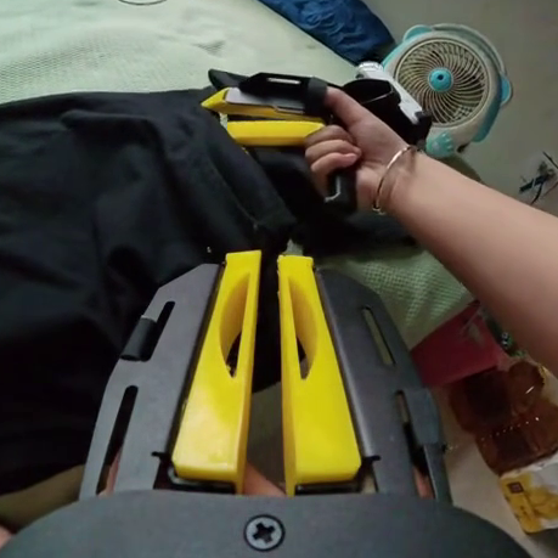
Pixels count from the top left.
Query: What distance separates point (15, 54) from the camera (centimetres)? Use a full sentence.
Result: The z-distance from the camera to point (15, 54) is 36.9 centimeters.
Query: I need the actual distance from point (349, 417) to point (40, 213), not the on-screen one. [centimetres] Use a full sentence.
Result: In the real scene, point (349, 417) and point (40, 213) are separated by 33.0 centimeters, point to point.
Query: Is point (69, 286) nearer to the camera than point (133, 34), or the other way round? Use a full sentence.
Result: Of point (69, 286) and point (133, 34), the one nearer the lens is point (69, 286).
